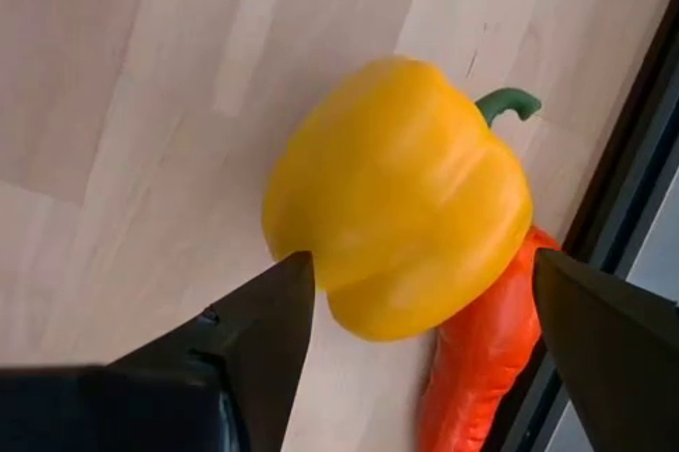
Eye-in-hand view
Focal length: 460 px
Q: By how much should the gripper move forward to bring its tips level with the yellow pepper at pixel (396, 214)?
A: 1.4 cm.
